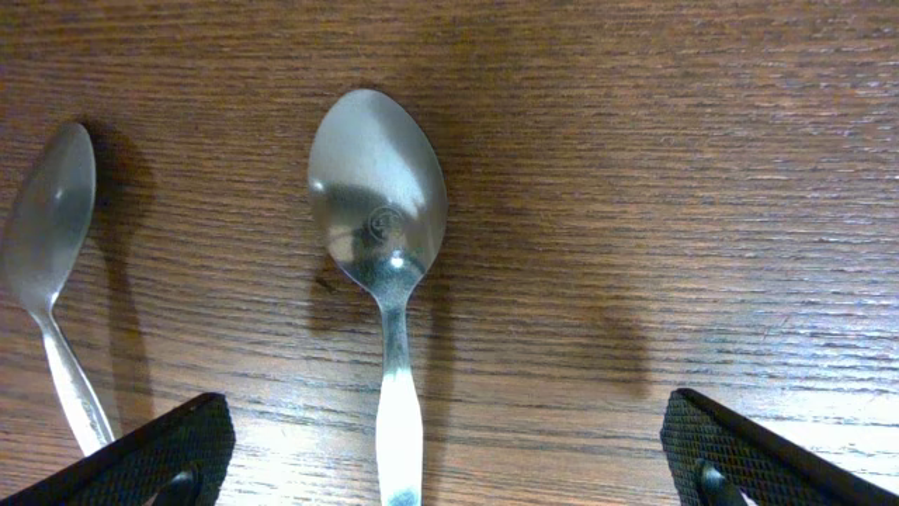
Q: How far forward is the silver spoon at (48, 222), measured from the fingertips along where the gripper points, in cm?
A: 2.4 cm
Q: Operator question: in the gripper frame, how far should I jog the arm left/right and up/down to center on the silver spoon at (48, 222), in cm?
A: 9.0 cm to the left; 3.4 cm up
